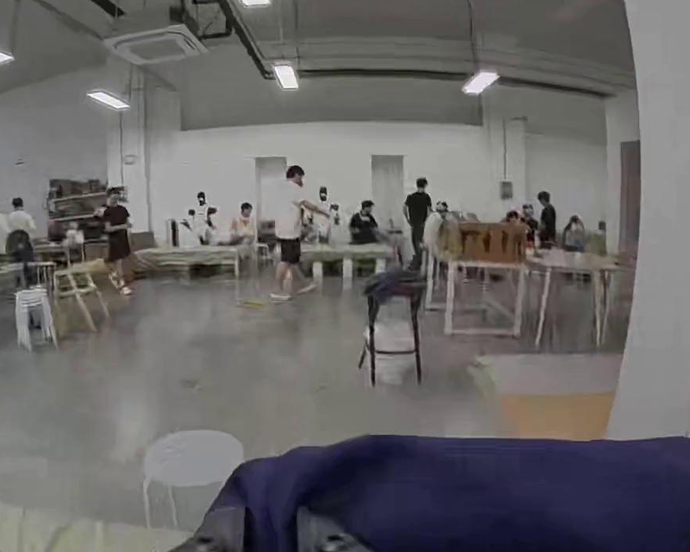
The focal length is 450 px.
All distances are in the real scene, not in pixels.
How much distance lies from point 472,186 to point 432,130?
1100mm

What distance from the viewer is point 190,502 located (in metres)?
1.040

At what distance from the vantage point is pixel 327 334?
13.573 ft

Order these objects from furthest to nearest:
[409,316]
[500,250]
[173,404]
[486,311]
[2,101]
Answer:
[2,101] > [486,311] > [500,250] > [409,316] > [173,404]

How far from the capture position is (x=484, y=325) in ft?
14.400

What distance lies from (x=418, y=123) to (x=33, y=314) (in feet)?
20.042

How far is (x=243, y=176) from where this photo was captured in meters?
6.931

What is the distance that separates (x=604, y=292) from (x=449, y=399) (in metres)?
2.569

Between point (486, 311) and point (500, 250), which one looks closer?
point (500, 250)

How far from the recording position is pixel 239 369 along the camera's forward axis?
3.172 m

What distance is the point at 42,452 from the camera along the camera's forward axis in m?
1.816

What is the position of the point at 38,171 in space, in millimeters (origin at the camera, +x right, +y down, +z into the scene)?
(-5241, -2006, 6461)

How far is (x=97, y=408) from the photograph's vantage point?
238.8 cm

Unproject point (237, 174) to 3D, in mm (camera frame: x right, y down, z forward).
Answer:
(-1670, -1645, 6925)

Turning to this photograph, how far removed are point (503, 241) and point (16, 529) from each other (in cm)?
408.8

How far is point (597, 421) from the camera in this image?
2326 mm

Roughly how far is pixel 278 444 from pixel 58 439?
1.235 metres

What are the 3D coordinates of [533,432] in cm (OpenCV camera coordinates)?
(105.2, 81.3, 222.4)

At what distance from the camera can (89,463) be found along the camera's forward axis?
1782 millimetres

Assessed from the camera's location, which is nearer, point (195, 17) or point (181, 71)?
point (195, 17)

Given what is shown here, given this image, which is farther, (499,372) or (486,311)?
(486,311)

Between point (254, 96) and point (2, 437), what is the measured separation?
21.058ft

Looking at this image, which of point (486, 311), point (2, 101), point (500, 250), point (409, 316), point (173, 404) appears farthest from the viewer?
point (2, 101)
